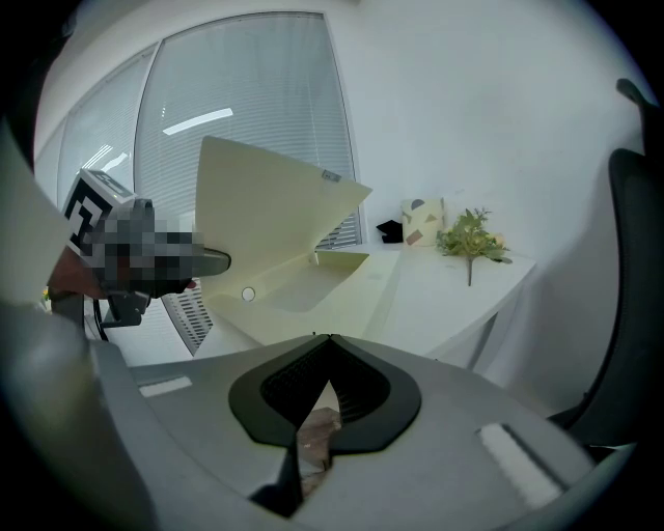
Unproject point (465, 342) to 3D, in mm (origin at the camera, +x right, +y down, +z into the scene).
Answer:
(184, 114, 164)

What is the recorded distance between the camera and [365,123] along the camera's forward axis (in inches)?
23.13

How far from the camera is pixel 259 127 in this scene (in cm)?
52.5

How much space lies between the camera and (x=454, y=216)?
0.506m

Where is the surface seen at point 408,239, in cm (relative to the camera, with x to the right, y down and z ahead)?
(30.7, -8.9, 59.9)

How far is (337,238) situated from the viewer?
733 millimetres

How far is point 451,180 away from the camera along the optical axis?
1.563 ft

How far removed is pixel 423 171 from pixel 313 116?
0.557m

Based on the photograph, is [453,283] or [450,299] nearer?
[450,299]

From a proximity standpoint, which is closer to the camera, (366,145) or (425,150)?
(425,150)

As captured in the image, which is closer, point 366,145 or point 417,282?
point 417,282

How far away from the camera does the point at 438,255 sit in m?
0.435

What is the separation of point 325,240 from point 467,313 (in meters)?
0.610

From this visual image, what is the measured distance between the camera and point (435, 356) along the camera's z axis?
0.488 feet

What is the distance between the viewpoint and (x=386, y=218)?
725mm

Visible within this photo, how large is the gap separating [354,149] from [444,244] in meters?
0.545

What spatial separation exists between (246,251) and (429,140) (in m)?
0.774
